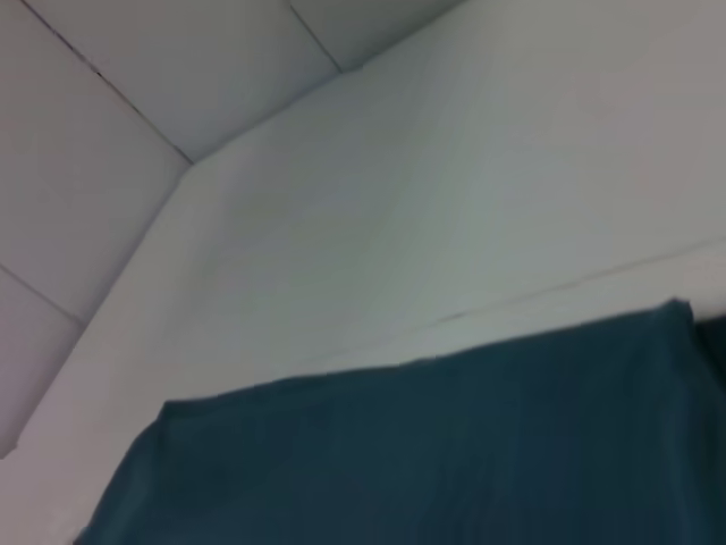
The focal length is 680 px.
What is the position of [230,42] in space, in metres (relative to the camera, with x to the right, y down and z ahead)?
(-0.215, -0.361, 1.074)

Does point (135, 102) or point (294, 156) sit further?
point (135, 102)

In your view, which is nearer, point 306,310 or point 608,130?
point 608,130

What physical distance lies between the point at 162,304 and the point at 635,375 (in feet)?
2.25

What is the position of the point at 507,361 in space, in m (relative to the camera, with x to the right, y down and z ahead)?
(0.087, 0.054, 0.431)

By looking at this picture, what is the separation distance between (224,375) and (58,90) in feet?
2.37

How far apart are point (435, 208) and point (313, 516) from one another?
0.949 ft

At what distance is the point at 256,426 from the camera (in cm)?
56.6

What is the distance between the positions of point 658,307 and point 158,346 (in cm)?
60.6

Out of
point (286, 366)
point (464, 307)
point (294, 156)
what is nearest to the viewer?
point (464, 307)

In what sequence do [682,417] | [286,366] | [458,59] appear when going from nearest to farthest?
[682,417], [286,366], [458,59]

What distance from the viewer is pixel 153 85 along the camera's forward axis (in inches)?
46.60

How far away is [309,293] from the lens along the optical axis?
66.5cm

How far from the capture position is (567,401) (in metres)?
0.38

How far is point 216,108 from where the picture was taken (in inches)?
46.97

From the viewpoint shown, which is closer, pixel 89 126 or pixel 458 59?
pixel 458 59

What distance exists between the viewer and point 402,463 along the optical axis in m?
0.43

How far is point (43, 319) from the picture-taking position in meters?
1.03

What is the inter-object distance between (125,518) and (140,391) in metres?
0.21

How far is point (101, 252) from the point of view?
3.724 ft

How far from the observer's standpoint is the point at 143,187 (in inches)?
48.30

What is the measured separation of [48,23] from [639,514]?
45.72 inches

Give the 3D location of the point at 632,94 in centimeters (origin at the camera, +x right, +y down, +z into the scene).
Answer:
(20.4, -14.1, 54.0)
